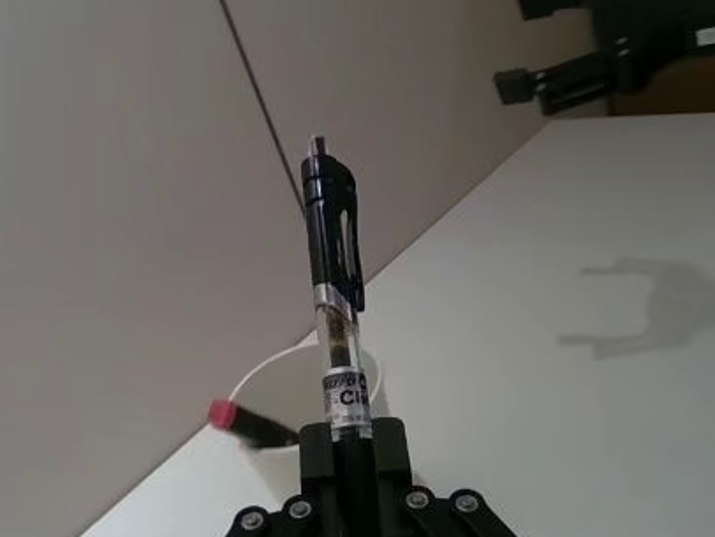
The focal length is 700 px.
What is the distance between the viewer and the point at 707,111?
0.864 meters

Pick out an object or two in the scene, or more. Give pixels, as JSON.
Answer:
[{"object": "pen", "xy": [337, 280]}]

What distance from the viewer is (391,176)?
0.755 meters

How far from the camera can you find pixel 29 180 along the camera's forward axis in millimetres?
476

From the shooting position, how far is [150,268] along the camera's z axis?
559mm

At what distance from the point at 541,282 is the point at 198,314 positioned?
0.293 metres

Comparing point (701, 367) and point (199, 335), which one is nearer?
point (701, 367)

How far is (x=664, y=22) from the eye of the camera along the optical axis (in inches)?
13.52

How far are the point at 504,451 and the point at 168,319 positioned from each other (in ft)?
0.959

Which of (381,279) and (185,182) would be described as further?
(381,279)

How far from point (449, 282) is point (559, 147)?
308 mm

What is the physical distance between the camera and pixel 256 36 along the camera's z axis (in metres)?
0.600

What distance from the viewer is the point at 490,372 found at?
0.510 m

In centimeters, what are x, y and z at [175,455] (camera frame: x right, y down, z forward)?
(-15.1, 15.3, 57.4)

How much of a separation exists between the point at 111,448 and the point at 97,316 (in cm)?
10.8

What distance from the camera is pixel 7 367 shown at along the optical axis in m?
0.484

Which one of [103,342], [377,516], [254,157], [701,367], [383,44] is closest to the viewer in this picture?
[377,516]

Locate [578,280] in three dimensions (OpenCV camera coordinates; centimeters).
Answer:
(17.9, 0.9, 57.6)
